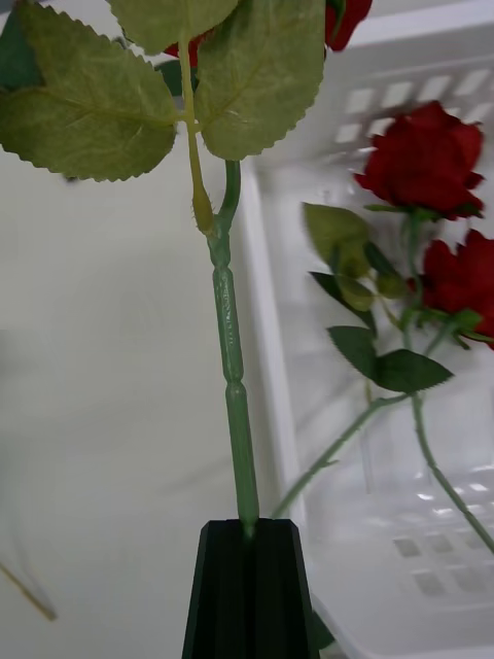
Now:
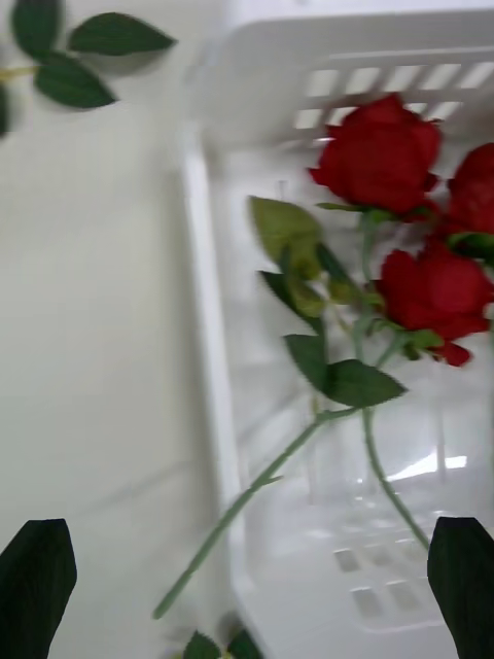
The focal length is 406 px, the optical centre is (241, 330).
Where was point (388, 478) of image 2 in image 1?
[444, 467]
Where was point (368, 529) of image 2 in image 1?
[427, 518]
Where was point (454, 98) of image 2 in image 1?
[488, 100]
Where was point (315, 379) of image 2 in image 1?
[367, 367]
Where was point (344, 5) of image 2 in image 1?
[377, 32]
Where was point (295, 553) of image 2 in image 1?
[355, 539]
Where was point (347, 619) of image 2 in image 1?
[408, 597]
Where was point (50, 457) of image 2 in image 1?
[128, 446]
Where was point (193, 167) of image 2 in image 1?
[248, 182]
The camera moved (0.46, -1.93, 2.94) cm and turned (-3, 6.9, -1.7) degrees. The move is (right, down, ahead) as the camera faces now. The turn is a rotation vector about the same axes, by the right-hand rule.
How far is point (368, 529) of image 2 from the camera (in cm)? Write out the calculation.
Same point in image 1: (427, 518)
Lens distortion: small
With the camera's turn undone = (427, 518) rotated by (3, -6.9, 1.7) degrees = (362, 489)
Disparity in y = 489 - 529 = -40 px
Pixels from centre = 489 - 330 = 159 px
Depth = (focal length · move down - pixels from centre · move ahead) / disparity = (406 · (-1.93) - 159 · 2.94) / (-40) = (-783.58 - 467.46) / (-40) = -1251.04 / (-40) = 31.3 cm
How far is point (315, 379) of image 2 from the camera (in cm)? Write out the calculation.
Same point in image 1: (367, 367)
Lens distortion: small
With the camera's turn undone = (367, 367) rotated by (3, -6.9, 1.7) degrees = (314, 348)
Disparity in y = 348 - 379 = -31 px
Pixels from centre = 348 - 330 = 18 px
Depth = (focal length · move down - pixels from centre · move ahead) / disparity = (406 · (-1.93) - 18 · 2.94) / (-31) = (-783.58 - 52.92) / (-31) = -836.5 / (-31) = 27.0 cm
